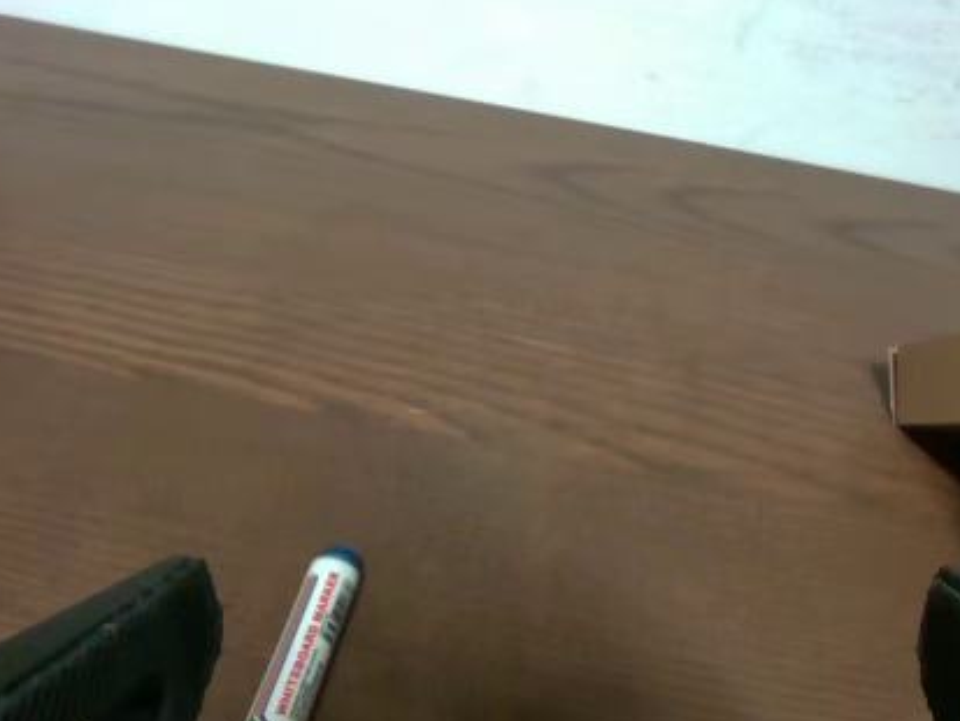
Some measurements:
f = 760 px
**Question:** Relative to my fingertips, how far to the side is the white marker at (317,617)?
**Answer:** 7.4 cm left

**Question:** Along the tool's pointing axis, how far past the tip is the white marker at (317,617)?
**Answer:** 9.4 cm

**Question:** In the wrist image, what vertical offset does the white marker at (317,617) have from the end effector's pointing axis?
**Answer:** 10.3 cm down

